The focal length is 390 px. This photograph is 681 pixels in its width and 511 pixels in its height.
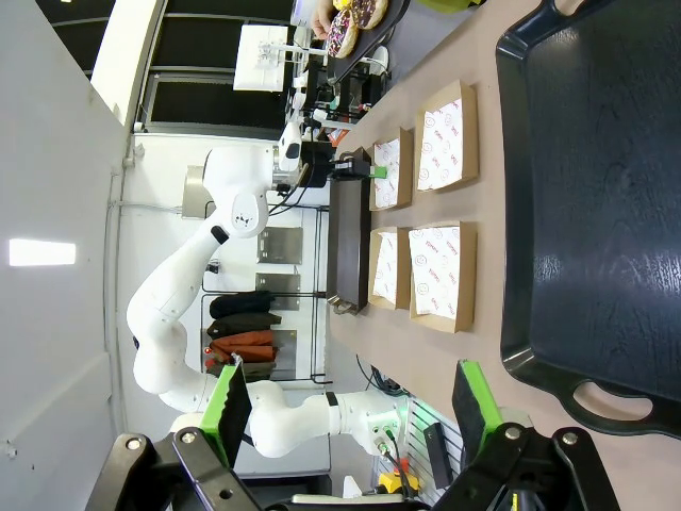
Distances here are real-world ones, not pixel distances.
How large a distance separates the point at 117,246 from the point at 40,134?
6.305ft

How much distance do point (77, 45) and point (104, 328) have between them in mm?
3593

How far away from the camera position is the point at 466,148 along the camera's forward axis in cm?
47.8

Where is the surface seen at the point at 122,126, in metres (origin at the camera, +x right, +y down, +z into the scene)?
(-2.352, -1.481, 3.504)

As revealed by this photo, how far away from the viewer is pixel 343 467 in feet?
12.149

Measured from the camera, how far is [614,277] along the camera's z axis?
0.272 m

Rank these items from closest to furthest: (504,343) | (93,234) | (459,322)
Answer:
(504,343), (459,322), (93,234)

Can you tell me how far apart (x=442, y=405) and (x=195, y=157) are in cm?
412.8

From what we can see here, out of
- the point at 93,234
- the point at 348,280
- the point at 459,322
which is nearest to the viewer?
the point at 459,322

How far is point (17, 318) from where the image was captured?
1731 mm

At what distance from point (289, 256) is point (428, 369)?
3758 mm

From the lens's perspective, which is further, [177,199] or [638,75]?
[177,199]

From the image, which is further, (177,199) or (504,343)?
(177,199)

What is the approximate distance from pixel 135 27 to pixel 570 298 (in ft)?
16.369

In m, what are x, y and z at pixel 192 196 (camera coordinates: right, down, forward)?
(-1.636, -0.739, 3.964)

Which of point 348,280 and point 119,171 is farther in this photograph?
point 119,171

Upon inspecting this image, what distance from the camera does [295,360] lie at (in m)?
4.251

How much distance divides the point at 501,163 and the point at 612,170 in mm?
170

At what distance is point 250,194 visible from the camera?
68.3 centimetres

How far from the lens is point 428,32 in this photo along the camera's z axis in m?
2.239

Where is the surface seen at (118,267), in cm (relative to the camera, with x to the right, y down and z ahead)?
(-241.9, 3.9, 370.9)

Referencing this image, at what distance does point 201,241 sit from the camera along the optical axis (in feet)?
2.403

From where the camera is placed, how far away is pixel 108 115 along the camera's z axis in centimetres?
303.6
